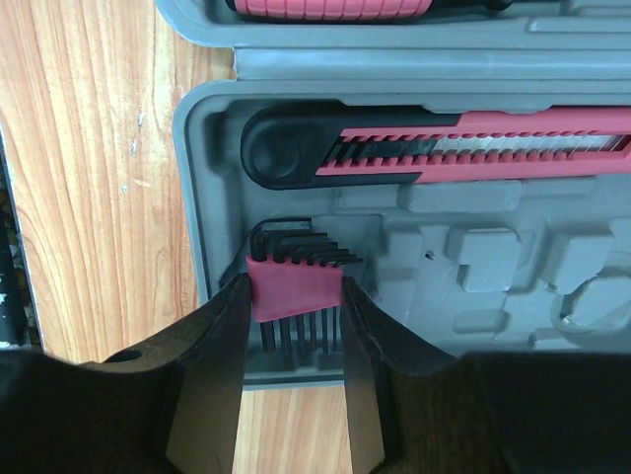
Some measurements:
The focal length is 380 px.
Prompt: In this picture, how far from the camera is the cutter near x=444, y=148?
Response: Close to 12.7cm.

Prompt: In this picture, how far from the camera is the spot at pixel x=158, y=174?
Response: Close to 14.0cm.

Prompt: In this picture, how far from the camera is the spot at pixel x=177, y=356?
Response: Close to 7.2cm.

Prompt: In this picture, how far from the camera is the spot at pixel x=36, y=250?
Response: Close to 15.1cm.

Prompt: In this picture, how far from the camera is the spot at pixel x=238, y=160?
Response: Close to 12.9cm.

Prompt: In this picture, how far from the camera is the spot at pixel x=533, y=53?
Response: Close to 11.0cm.

